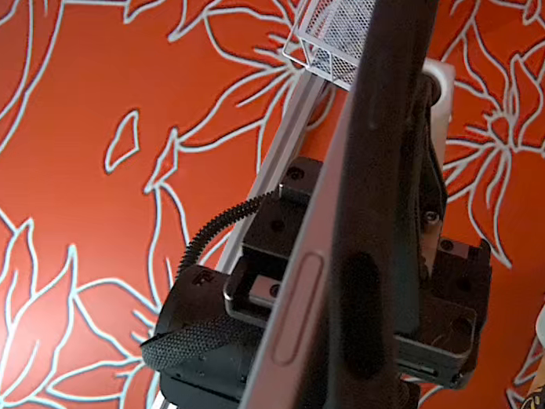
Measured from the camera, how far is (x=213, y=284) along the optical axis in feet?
0.977

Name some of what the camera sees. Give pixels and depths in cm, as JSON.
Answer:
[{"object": "black case", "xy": [373, 218], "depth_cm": 7.7}]

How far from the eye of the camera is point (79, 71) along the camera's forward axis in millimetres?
803

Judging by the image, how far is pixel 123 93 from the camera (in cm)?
79.2

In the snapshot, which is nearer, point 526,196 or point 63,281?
point 526,196

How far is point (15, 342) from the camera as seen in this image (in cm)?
80.6

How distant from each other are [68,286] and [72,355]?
0.086 m

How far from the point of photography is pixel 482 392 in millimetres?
698

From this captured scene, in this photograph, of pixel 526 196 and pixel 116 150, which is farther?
pixel 116 150

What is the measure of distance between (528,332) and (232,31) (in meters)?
0.577

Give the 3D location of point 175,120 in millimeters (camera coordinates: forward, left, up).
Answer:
(780, 125, 110)

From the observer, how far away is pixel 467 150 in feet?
2.341

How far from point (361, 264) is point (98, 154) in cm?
76.2

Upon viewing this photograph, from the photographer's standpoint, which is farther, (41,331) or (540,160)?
(41,331)

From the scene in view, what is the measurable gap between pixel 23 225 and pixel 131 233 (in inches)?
5.62

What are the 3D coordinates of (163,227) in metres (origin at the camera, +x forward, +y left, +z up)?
(0.778, 0.139, -0.028)

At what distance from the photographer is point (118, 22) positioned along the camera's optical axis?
797 mm

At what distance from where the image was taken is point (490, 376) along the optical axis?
0.696 metres
